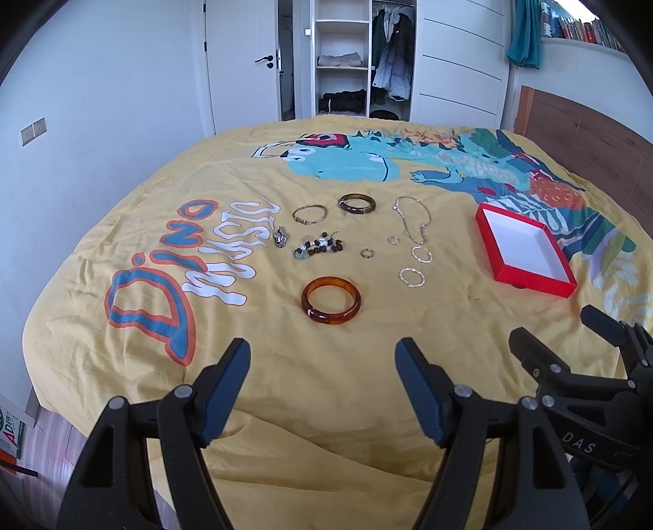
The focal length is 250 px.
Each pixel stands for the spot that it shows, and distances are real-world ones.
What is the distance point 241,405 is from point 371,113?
225.1cm

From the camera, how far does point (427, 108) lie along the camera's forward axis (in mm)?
1307

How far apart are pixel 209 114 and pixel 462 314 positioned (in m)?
2.593

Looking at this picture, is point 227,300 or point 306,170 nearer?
point 227,300

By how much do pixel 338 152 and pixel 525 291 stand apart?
66.3cm

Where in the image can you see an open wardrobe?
[359, 61]

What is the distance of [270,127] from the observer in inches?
42.57

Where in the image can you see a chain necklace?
(412,220)

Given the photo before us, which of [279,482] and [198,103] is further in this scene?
[198,103]

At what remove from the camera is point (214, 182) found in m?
0.593

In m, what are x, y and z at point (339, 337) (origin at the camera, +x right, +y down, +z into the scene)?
(0.019, 0.071, 0.280)

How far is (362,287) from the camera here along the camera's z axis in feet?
1.119

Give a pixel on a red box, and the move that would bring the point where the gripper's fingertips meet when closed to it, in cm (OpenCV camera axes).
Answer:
(527, 281), offset (35.1, -2.3, 19.7)

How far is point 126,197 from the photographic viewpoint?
2.070 ft

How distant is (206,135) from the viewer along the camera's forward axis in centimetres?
202.3

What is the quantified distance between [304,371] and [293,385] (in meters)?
0.019

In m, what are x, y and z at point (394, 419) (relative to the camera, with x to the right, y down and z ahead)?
(0.071, 0.143, 0.212)

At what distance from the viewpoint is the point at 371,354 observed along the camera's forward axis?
0.866ft

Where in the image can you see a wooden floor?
(45, 461)

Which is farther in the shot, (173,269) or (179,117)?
(179,117)

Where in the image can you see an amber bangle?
[331,300]

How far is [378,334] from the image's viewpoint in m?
0.284

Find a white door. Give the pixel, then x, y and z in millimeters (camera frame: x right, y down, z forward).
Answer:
(245, 65), at (-622, -1676, 1412)
